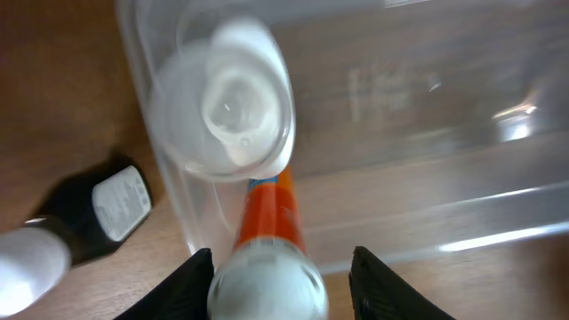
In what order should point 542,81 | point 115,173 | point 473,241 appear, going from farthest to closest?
point 473,241
point 542,81
point 115,173

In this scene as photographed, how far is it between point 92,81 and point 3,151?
0.09m

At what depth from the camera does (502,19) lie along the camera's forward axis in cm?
19.7

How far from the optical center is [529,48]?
20.2 cm

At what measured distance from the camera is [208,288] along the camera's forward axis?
0.284ft

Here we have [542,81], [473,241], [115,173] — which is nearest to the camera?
[115,173]

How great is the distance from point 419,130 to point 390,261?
0.366ft

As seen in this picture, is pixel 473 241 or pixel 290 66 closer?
pixel 290 66

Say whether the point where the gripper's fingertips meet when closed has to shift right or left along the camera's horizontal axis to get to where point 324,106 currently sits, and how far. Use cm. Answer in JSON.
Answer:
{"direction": "right", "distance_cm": 2.9}

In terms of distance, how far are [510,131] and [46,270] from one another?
295 millimetres

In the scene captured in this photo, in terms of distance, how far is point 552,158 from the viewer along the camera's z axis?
0.22m

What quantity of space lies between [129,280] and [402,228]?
0.23 m

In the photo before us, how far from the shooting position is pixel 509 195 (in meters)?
0.23

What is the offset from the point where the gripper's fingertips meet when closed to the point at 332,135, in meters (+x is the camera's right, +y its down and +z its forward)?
(0.036, -0.052, 0.119)

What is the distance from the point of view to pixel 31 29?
189mm

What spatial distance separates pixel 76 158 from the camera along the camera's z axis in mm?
211

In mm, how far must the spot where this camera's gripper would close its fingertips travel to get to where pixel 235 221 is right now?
139

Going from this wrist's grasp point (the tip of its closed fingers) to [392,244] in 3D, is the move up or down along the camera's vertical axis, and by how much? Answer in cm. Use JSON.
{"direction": "down", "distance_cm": 3.6}

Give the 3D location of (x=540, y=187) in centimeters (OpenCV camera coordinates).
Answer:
(20.4, 2.1, 22.9)

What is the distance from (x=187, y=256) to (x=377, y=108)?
0.19 m

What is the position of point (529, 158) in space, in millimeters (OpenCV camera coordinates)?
(190, -2, 222)

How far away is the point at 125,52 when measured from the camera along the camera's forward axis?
7.66 inches

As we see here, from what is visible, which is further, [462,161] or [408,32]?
[462,161]

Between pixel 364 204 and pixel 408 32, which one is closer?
pixel 408 32

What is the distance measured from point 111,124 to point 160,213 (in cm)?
7.5

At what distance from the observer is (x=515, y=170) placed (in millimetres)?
225

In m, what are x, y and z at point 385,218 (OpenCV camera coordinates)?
(0.080, 0.046, 0.232)
